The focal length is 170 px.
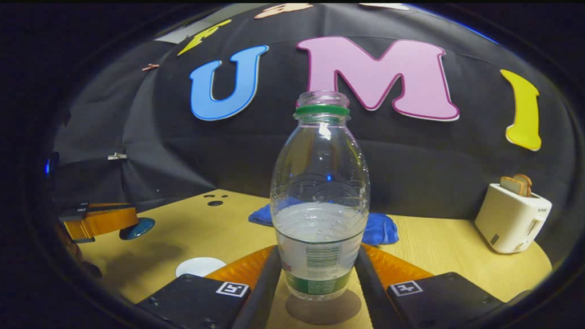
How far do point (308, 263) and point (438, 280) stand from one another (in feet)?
0.28

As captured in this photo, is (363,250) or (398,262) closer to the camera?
(398,262)

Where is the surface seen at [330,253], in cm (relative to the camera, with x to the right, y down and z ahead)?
(2.3, 6.2, 9.2)

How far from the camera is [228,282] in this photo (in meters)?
0.07

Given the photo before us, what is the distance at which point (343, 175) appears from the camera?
95 millimetres

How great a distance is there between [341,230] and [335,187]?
30mm

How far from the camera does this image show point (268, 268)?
0.10 m

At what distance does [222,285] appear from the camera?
2.48 inches

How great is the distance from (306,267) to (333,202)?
5.6 cm

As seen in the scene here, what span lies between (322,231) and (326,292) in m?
0.07

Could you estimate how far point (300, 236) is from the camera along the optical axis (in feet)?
0.31

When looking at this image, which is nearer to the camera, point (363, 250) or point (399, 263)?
point (399, 263)

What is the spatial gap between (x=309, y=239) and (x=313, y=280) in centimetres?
4.5

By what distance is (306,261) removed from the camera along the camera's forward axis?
0.10 meters

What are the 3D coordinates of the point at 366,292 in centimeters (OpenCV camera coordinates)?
(4.5, 9.2, 7.2)

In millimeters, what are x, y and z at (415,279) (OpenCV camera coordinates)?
(70, 73, 57)

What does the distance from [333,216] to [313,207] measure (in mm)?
13

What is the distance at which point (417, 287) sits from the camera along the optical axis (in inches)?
1.78

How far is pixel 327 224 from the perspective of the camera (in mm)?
92

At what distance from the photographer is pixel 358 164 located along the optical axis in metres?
0.10
